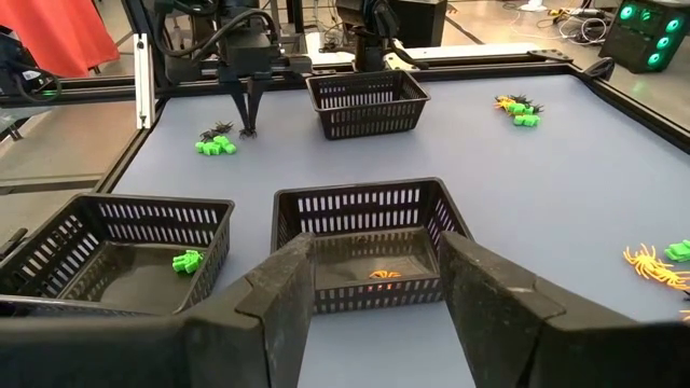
Looking down the gripper's axis, the fingertips are behind the dark slotted basket at column 353, row 113 by 365 mm.
